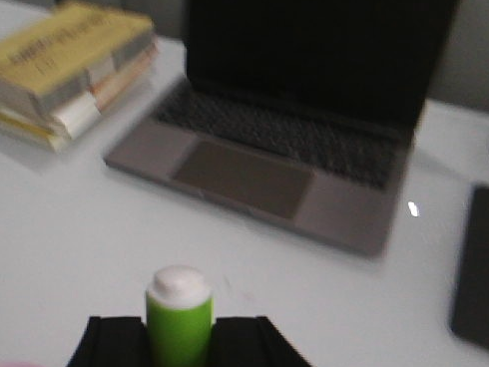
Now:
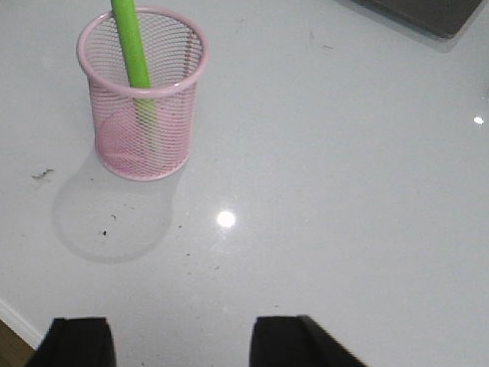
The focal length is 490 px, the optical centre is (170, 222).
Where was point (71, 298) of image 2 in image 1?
out of view
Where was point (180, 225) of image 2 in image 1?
out of view
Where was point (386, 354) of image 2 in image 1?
out of view
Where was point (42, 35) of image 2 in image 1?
out of view
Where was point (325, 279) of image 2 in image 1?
out of view
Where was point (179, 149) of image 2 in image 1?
out of view
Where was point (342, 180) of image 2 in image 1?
out of view
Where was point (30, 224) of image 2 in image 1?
out of view
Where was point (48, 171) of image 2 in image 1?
out of view
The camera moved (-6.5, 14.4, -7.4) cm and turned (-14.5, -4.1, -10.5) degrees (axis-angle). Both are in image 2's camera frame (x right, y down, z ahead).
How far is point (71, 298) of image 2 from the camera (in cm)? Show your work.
Same point in image 1: out of view, so can't triangulate
Depth ≈ 34.8 cm
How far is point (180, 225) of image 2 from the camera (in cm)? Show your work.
Same point in image 1: out of view, so can't triangulate
Depth ≈ 38.3 cm
